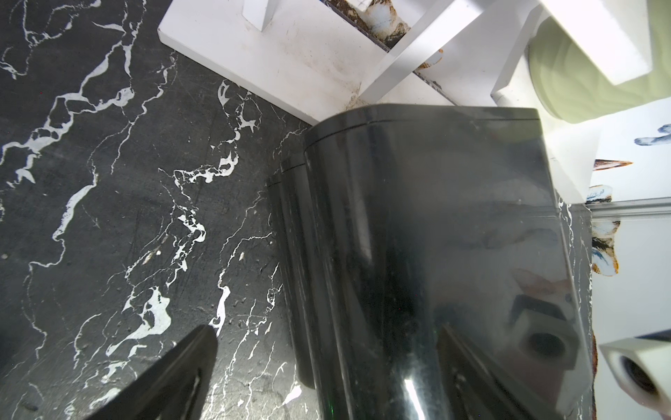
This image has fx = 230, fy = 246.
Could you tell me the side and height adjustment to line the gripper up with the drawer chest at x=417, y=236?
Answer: Right: 42 mm, up: 25 mm.
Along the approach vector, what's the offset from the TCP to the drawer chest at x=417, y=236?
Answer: 31 mm.
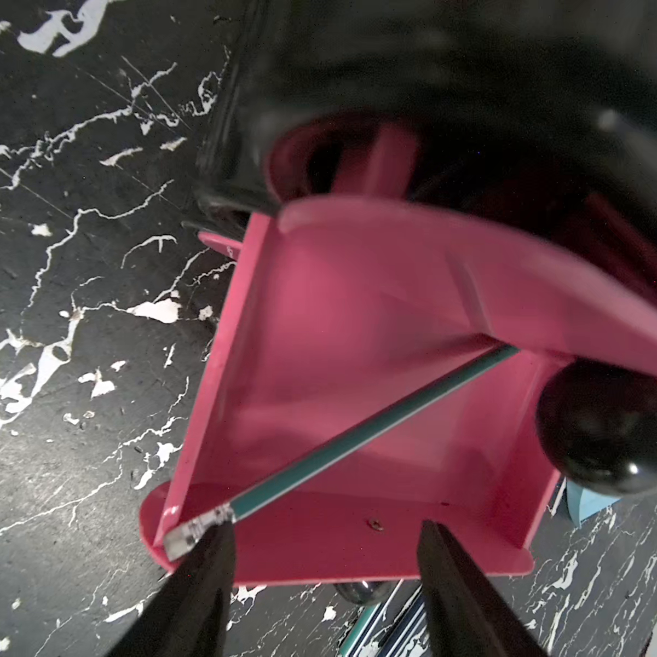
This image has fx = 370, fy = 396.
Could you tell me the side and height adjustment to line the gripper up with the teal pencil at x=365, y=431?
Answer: Right: 12 mm, up: 2 mm.
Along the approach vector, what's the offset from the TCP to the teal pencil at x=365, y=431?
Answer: 38 mm.
